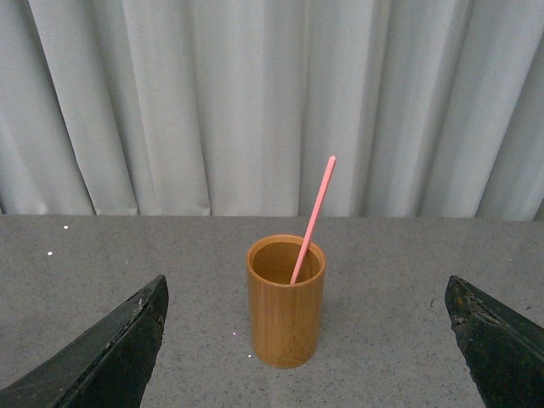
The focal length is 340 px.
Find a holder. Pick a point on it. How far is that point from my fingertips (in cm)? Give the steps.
Where the fingertips would meet: pixel (298, 284), depth ≈ 10.0 cm
Holder: pixel (286, 315), depth ≈ 33.7 cm
Ahead = object depth - fingertip depth = 33.7 - 10.0 = 23.7 cm
Right of the fingertips ≈ 0.7 cm
Down from the fingertips ≈ 8.5 cm
Straight-line distance = sqrt(ahead^2 + right^2 + down^2) = sqrt(23.7^2 + 0.7^2 + 8.5^2) = 25.2 cm
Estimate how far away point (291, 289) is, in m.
0.32
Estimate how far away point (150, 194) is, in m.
0.65
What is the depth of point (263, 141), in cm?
57.7
